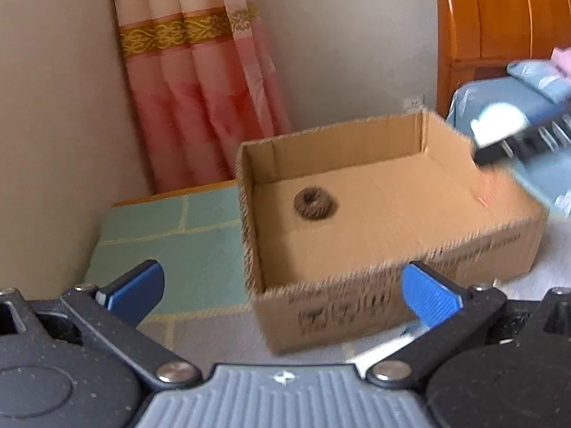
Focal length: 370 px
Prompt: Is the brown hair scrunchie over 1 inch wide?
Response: Yes.

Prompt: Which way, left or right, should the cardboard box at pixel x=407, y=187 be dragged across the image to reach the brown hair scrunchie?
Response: left

